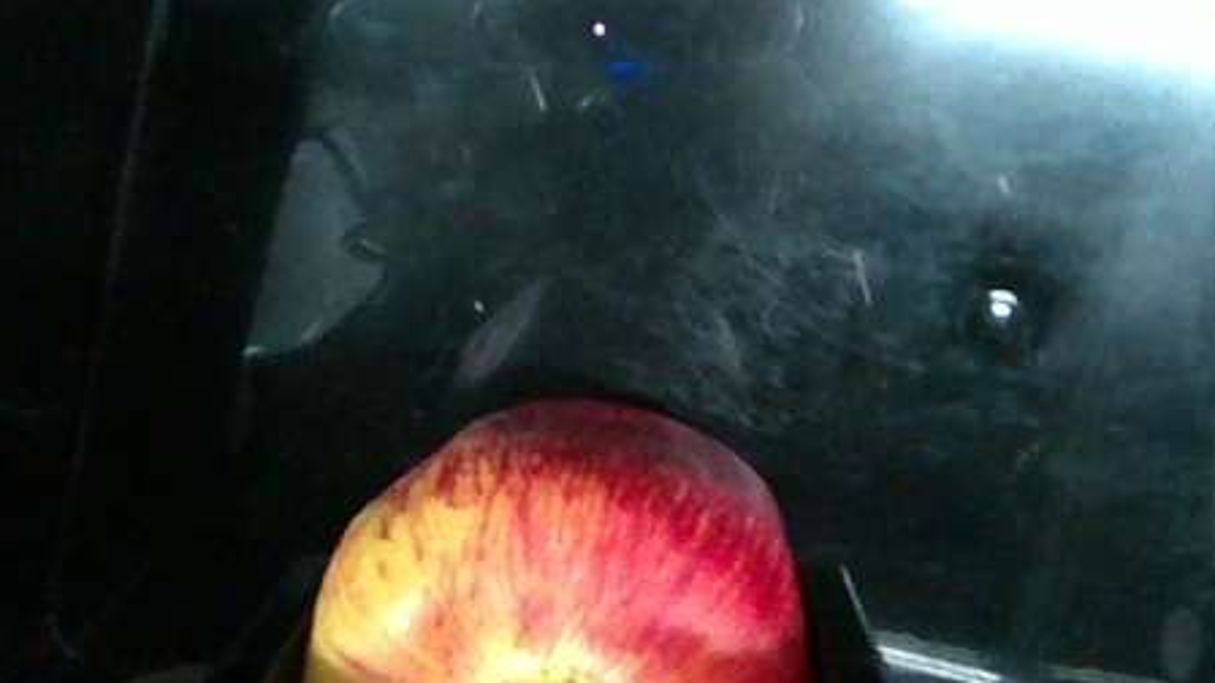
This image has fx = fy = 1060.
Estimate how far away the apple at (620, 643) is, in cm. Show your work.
Physical size: about 6.3 cm
Edge pixels: (307, 643), (806, 643)
Size in the image = 806 - 307 = 499 px
Depth = focal length * physical size / size in the image = 1060 * 6.3 / 499 = 13.4 cm
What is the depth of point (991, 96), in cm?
17.0
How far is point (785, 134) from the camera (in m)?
0.17
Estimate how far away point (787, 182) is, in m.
0.17
